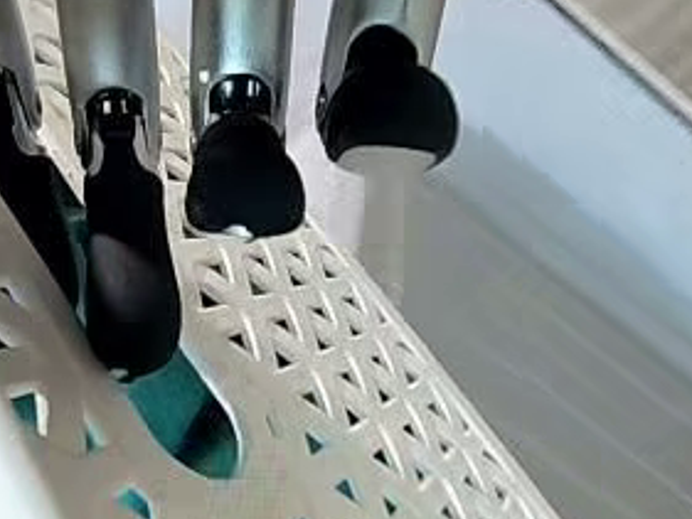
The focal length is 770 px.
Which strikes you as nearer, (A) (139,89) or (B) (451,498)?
(A) (139,89)

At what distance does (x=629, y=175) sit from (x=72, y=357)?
0.759 meters

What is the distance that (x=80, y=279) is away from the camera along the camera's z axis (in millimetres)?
102

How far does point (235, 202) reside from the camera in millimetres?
111

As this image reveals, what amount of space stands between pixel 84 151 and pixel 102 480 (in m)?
0.047

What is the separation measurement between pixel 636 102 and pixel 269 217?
0.716 meters

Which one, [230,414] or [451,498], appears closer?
[230,414]

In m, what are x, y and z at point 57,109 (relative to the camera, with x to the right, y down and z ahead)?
(-0.059, -0.031, 0.151)

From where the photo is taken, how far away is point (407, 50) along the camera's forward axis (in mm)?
106

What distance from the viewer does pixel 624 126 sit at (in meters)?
0.774

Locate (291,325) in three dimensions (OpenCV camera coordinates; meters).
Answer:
(-0.012, 0.015, 0.173)

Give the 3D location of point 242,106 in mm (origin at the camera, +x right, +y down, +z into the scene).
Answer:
(-16, -23, 116)

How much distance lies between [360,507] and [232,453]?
0.030 m

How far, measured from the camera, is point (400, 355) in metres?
0.208

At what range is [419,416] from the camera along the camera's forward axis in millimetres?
191

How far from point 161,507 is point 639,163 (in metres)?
0.758

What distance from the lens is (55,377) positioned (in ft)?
0.284

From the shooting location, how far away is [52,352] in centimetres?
8.9

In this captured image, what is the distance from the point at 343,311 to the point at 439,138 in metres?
0.098

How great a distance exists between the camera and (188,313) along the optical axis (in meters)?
0.141
